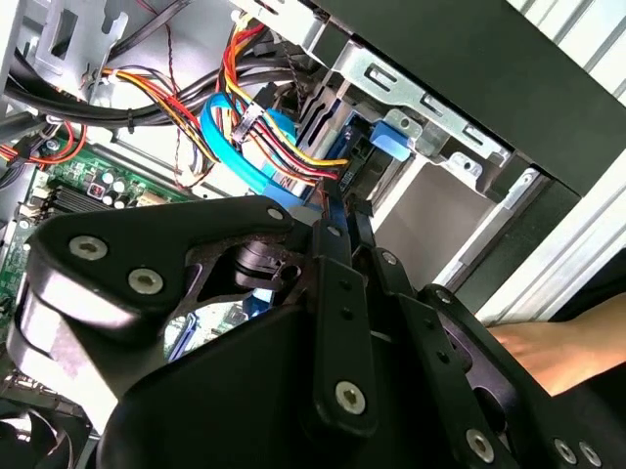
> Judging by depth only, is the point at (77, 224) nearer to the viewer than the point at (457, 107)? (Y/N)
Y.
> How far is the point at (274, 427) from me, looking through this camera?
0.062 meters.
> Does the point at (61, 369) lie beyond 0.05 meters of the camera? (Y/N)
Y.
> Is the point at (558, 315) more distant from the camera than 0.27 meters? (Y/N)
Y.
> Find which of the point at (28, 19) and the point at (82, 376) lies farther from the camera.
The point at (28, 19).
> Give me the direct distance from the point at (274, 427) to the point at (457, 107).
0.130 meters.
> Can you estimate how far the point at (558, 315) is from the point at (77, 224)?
0.503 meters.
